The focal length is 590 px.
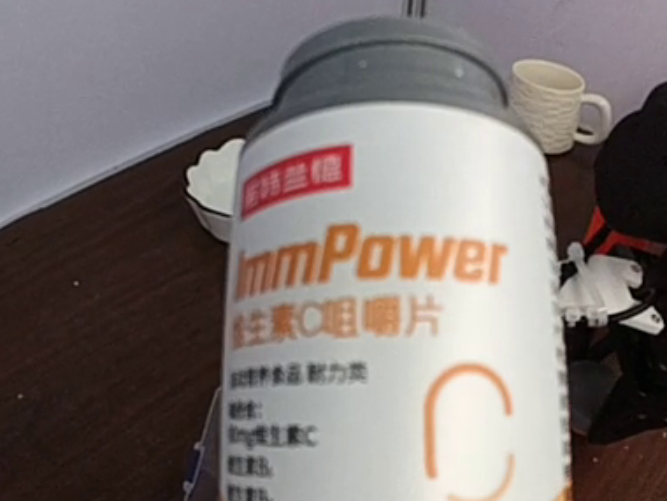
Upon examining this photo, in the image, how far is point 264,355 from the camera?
0.236 ft

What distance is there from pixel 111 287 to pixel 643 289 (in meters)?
0.414

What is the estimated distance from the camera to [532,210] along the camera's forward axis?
0.254 ft

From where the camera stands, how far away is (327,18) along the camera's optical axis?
78.8cm

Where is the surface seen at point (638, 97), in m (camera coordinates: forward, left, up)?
(0.697, -0.403, 0.205)

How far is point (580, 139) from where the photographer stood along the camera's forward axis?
2.200 ft

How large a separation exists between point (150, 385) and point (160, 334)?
1.98 inches

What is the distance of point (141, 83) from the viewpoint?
631 millimetres

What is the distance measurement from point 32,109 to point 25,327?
234 millimetres

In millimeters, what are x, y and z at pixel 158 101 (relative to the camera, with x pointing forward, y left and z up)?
(659, 206, 173)

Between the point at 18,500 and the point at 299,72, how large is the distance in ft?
1.233

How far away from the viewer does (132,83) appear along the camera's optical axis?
0.623 metres

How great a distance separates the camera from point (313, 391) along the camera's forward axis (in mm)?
66

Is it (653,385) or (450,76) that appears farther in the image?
(653,385)

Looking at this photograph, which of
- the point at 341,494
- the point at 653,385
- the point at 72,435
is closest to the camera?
the point at 341,494

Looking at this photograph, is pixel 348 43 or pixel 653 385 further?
pixel 653 385

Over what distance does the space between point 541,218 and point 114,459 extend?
368 mm

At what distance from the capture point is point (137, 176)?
0.620 metres

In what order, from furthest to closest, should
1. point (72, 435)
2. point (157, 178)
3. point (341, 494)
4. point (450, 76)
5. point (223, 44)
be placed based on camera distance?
1. point (223, 44)
2. point (157, 178)
3. point (72, 435)
4. point (450, 76)
5. point (341, 494)

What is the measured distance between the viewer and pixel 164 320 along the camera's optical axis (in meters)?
0.465

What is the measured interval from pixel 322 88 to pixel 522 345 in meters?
0.045

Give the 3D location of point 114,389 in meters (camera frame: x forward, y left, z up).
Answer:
(0.410, 0.162, -0.101)
